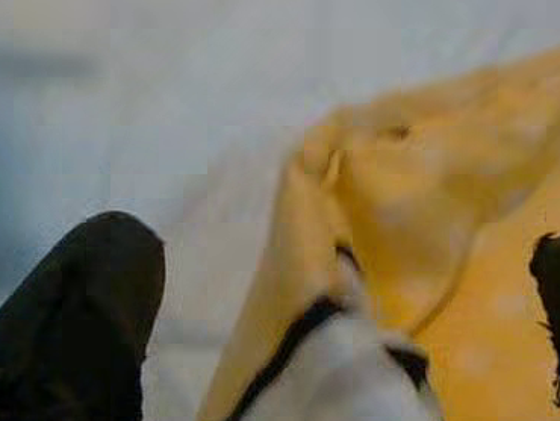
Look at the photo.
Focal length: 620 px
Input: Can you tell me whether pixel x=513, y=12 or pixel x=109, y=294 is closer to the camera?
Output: Pixel x=109, y=294
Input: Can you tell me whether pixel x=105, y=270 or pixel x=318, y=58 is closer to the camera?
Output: Pixel x=105, y=270
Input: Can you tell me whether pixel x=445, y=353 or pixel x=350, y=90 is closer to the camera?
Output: Pixel x=445, y=353
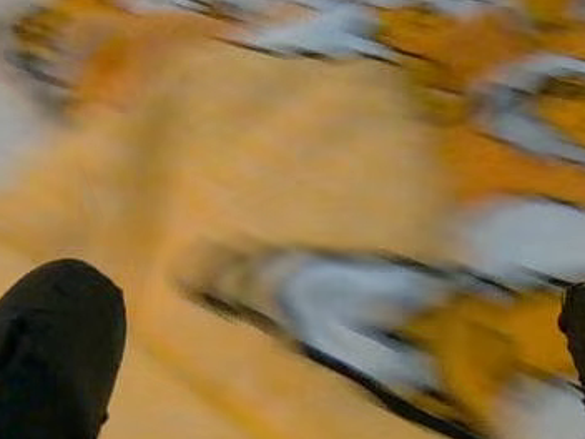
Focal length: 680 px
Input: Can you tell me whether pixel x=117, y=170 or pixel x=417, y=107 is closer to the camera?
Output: Pixel x=117, y=170
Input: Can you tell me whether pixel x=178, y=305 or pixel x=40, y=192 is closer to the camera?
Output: Pixel x=178, y=305
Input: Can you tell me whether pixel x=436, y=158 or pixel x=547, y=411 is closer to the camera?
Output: Pixel x=547, y=411
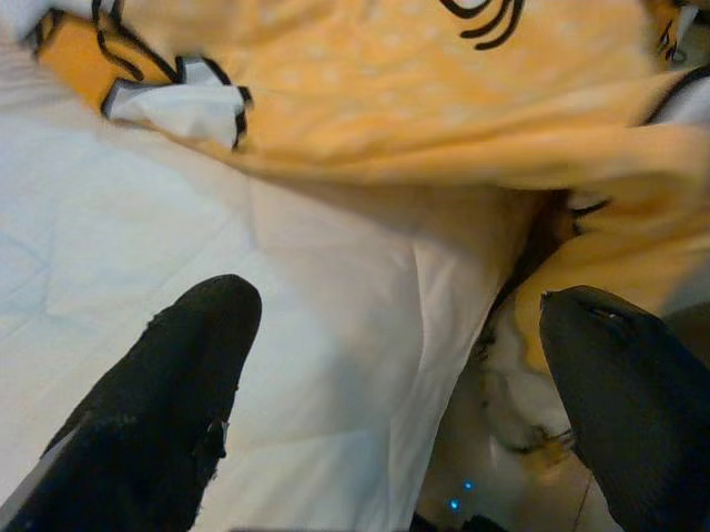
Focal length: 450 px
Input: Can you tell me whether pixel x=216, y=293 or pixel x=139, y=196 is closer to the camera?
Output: Pixel x=216, y=293
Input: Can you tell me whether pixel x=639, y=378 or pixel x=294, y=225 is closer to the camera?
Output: Pixel x=639, y=378
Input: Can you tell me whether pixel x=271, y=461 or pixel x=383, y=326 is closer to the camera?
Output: Pixel x=271, y=461
